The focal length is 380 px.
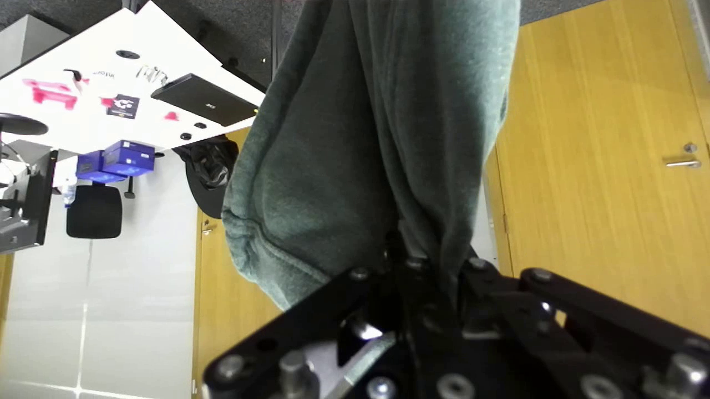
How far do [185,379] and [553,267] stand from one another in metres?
2.880

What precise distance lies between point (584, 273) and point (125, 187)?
3.798 metres

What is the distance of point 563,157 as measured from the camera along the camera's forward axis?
2.067 m

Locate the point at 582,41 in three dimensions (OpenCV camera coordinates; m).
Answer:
(1.300, -0.879, 2.120)

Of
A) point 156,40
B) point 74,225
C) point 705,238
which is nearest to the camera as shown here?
point 156,40

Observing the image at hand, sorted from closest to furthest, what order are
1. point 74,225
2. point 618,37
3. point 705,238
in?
point 705,238
point 618,37
point 74,225

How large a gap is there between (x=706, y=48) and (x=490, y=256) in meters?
1.467

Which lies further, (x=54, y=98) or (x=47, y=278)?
(x=47, y=278)

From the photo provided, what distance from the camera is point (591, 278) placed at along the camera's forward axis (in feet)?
6.289

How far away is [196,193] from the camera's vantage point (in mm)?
2440

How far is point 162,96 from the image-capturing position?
1.453 m

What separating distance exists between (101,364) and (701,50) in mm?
5013

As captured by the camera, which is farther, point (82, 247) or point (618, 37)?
point (82, 247)

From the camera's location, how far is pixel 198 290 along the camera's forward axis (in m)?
3.141

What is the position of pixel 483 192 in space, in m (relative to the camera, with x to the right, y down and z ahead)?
(0.799, -0.039, 2.261)

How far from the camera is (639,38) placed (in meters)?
2.000

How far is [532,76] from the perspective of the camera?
2.214 metres

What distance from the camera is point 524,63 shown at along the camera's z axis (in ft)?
7.371

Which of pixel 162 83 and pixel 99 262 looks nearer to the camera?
pixel 162 83

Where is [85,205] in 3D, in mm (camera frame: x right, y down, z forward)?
(-2252, 54, 3245)

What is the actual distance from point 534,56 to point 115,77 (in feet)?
7.040

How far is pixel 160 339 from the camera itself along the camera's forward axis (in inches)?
130.39

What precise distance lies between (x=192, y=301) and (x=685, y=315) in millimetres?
3230
